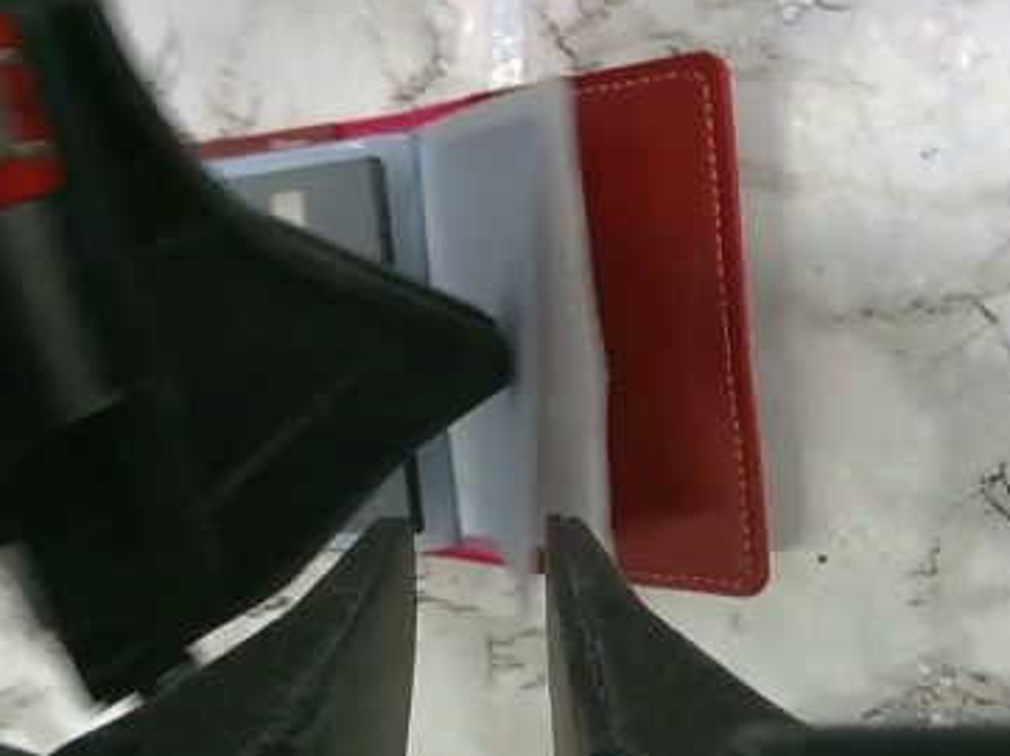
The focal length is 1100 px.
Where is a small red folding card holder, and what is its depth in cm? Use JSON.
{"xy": [656, 121], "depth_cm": 21.7}
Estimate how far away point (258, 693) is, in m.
0.09
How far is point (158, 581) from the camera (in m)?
0.16
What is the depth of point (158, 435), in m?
0.15
